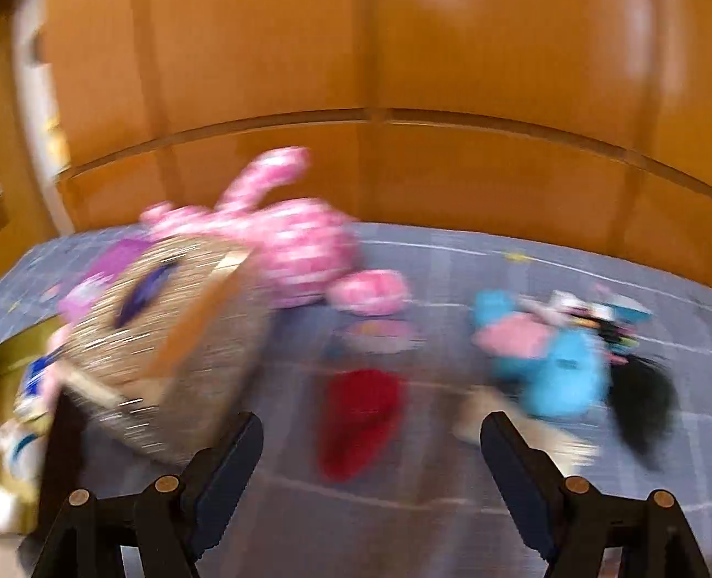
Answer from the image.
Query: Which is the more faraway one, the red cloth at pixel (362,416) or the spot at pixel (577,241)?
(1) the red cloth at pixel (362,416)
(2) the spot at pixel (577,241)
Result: 2
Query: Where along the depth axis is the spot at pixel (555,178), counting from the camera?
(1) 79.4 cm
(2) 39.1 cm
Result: 2
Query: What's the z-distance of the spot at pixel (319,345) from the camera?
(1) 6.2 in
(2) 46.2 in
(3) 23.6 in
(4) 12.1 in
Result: 4
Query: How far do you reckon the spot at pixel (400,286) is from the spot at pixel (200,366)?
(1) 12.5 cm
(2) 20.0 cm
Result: 2
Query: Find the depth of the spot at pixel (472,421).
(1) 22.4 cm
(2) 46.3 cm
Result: 1
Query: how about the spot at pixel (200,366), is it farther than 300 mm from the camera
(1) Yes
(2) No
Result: 2
